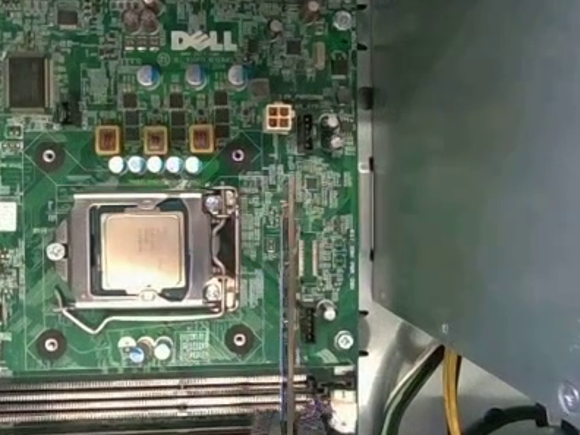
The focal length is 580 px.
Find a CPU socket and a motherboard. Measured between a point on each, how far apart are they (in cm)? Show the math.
CPU socket: at (144, 251), depth ≈ 22.8 cm
Motherboard: at (88, 264), depth ≈ 22.7 cm
Difference across the image ≈ 2.2 cm
Depth difference = 22.8 - 22.7 = 0.1 cm
Straight-line distance = √(difference across the image² + depth difference²) = √(2.2² + 0.1²) = 2.2 cm
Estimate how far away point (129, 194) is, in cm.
22.9
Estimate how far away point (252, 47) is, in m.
0.23
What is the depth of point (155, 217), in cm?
22.9
